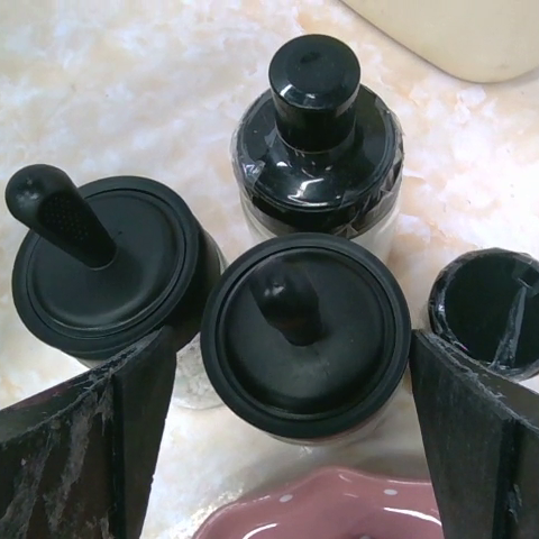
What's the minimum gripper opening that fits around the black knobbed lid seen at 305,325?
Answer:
0.057m
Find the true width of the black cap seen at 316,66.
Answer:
0.023m
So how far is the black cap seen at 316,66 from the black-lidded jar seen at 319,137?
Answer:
0.020m
